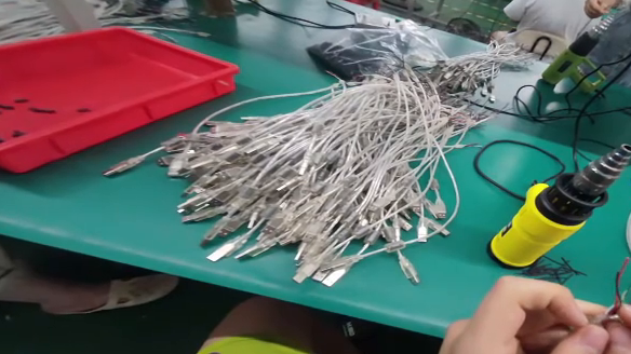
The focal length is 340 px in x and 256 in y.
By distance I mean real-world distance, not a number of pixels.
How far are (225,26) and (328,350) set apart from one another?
1015mm

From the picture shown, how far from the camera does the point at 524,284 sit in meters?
0.138

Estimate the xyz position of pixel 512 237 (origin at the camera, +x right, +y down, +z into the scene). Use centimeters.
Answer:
(24.7, 10.8, 39.1)

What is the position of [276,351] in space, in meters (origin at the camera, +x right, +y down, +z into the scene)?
(-0.046, 0.329, 0.548)

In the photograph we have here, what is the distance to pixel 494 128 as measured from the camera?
71.3 cm

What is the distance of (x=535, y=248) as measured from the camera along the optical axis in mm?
368

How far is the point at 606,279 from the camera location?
39.2 cm

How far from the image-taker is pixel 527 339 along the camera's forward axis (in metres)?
0.156

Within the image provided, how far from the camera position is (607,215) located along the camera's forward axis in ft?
1.641

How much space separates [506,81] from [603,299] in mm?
838

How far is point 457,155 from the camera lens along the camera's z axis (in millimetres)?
626

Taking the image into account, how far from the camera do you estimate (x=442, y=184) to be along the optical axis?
0.562 metres

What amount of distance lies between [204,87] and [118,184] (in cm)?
25.2

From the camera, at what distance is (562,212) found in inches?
11.94

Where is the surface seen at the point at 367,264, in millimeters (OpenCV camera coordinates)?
(67, 154, 465)

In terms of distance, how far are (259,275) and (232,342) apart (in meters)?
0.197
